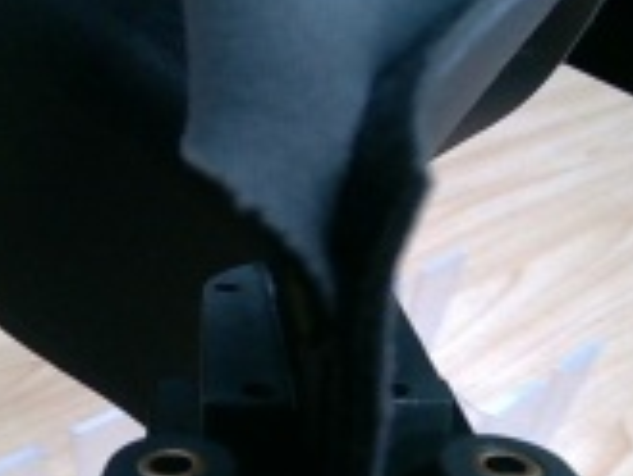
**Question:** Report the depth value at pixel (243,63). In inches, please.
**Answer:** That's 2.7 inches.

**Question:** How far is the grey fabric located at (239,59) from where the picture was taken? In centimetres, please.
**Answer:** It's about 7.0 centimetres away.

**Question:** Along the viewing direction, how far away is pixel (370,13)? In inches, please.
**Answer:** Its depth is about 2.8 inches.

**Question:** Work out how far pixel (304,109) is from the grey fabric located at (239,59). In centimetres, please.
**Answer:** It's about 0.7 centimetres.

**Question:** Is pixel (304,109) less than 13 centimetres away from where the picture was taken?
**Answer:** yes

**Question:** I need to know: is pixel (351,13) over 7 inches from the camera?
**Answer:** no

